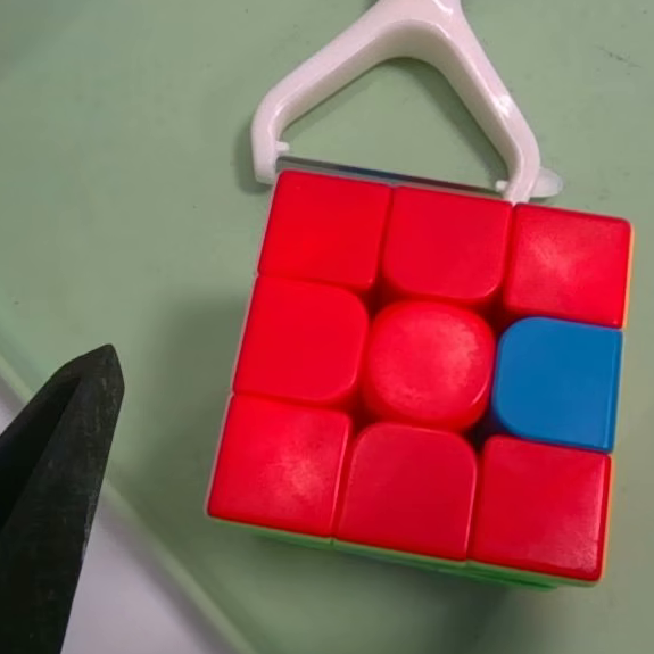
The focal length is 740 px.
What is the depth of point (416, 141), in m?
0.176
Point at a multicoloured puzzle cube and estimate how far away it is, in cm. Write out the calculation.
Pixel: (423, 379)
Opposite edges: (240, 348), (615, 408)
Apparent size = sqrt((615 - 240)^2 + (408 - 348)^2) = 380 px
Physical size: about 5.4 cm
Distance from the camera = focal length * physical size / apparent size = 740 * 5.4 / 380 = 10.5 cm
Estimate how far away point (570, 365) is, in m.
0.104
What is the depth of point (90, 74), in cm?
18.4
